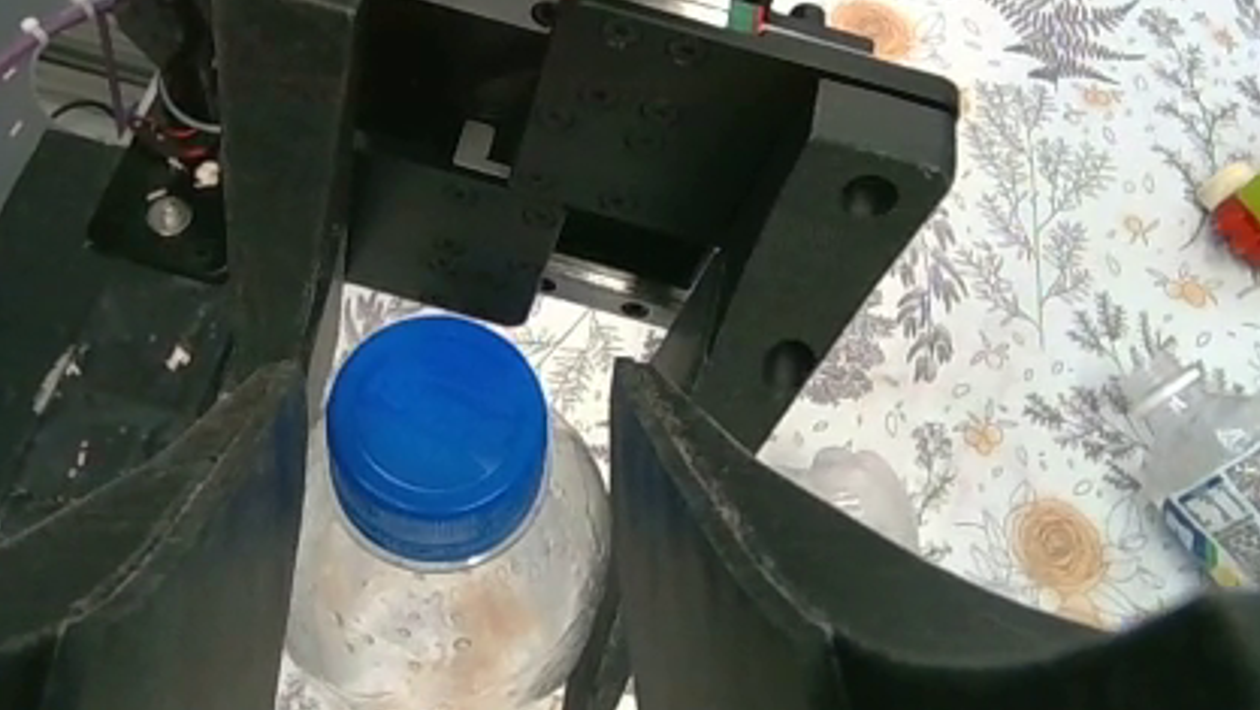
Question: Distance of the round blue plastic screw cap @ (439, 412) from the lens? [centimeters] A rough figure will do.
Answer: Looks like 16 centimeters.

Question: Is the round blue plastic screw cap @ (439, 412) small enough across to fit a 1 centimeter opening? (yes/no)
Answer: no

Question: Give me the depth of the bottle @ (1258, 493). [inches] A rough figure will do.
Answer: 17 inches or so.

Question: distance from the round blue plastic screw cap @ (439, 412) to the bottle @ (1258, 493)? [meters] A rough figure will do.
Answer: Roughly 0.42 meters.

